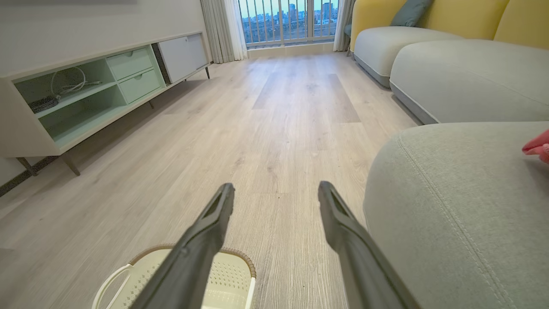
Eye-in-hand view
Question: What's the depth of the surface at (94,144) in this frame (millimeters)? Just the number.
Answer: 1440

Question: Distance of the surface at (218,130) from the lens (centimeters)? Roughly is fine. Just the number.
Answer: 140

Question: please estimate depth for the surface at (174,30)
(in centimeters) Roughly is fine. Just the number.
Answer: 252

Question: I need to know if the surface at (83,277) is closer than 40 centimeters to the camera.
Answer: no

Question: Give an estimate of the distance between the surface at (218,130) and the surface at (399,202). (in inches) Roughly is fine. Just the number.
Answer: 48

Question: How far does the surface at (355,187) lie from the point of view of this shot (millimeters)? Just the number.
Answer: 824

